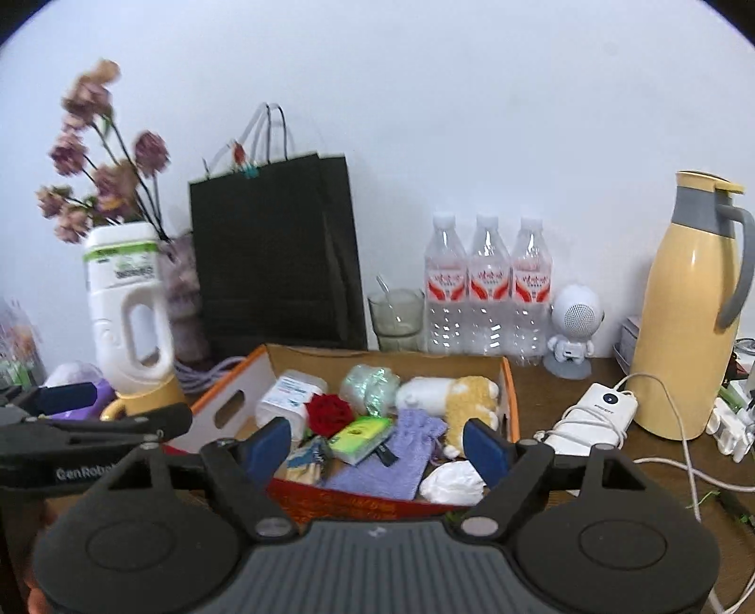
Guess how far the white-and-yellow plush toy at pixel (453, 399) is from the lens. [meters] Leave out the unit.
0.367
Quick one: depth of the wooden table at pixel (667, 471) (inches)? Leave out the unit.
10.5
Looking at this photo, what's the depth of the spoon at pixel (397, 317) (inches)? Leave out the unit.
21.2
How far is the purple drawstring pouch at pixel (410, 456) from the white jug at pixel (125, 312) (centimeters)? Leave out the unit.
37.7
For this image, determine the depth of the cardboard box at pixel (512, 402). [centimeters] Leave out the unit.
31.9
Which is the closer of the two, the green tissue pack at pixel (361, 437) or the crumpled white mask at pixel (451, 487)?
crumpled white mask
